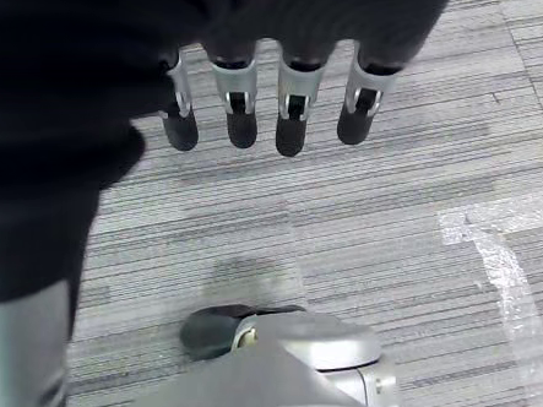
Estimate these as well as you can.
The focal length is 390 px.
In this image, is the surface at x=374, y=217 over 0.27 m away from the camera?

yes

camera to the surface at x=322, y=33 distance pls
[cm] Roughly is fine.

Maybe 9 cm.

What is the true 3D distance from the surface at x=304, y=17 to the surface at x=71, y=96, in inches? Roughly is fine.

Roughly 2 in.

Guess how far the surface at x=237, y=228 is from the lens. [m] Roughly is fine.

The depth is 0.55 m.

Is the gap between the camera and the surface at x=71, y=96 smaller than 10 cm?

yes

